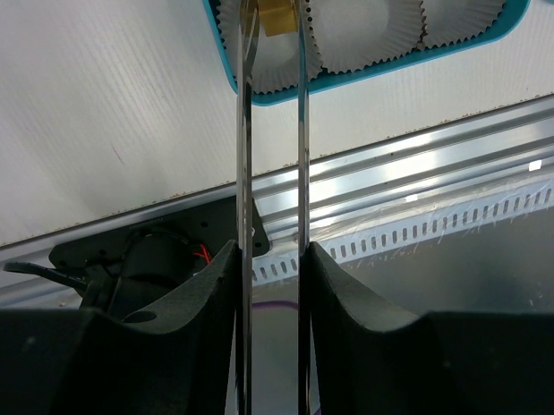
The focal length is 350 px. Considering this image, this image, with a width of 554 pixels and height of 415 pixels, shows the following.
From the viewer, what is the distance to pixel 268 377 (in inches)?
18.76

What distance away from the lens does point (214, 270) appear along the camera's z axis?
0.108 m

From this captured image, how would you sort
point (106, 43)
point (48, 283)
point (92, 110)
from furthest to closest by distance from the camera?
point (48, 283) > point (92, 110) > point (106, 43)

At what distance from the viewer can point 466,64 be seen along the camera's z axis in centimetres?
27.7

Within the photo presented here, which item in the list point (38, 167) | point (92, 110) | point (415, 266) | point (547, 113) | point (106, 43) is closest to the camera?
point (106, 43)

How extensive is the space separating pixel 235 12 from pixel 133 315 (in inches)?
7.95

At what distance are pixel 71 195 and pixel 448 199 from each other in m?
0.353

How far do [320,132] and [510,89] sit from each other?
0.544ft

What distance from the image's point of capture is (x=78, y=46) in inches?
9.42

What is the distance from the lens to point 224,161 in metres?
0.300

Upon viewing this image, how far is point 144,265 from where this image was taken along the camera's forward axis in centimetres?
28.5

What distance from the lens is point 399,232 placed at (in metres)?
0.367

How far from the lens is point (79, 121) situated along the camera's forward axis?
0.877 feet

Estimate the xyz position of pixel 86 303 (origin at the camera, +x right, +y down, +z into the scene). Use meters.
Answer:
(-0.121, 0.061, 0.222)

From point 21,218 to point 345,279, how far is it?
321 mm

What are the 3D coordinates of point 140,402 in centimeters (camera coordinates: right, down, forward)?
(-1.8, 2.6, 4.6)

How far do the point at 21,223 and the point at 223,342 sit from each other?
30.6 centimetres

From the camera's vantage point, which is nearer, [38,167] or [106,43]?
[106,43]

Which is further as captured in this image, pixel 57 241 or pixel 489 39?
pixel 57 241

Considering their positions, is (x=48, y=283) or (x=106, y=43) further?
(x=48, y=283)

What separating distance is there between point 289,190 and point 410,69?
140 millimetres

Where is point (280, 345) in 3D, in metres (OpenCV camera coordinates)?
(0.005, 0.174, 0.442)

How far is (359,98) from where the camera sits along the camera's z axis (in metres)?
0.282
